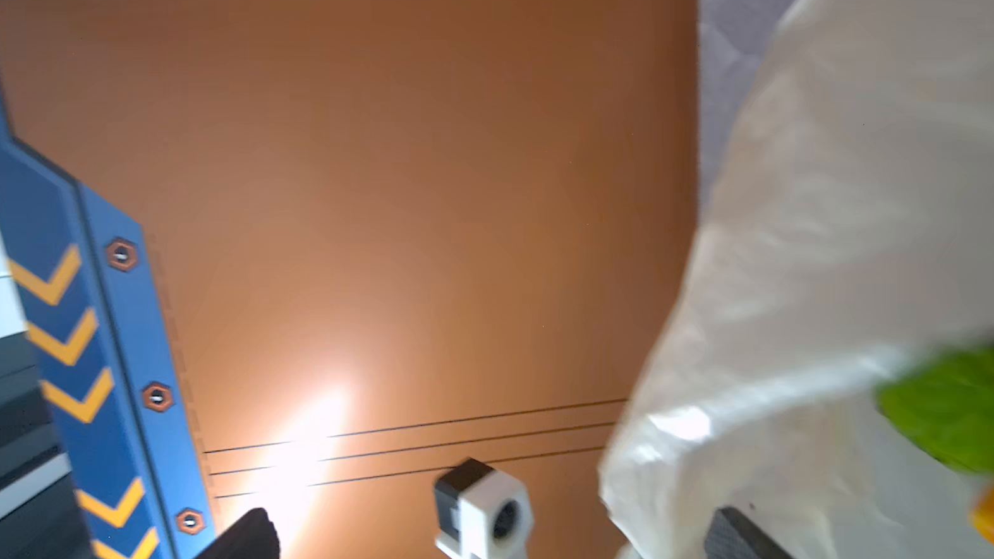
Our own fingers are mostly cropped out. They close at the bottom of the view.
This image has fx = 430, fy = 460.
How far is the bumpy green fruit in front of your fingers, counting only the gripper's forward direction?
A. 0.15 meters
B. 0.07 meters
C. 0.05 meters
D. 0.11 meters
D.
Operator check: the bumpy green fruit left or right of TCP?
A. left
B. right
B.
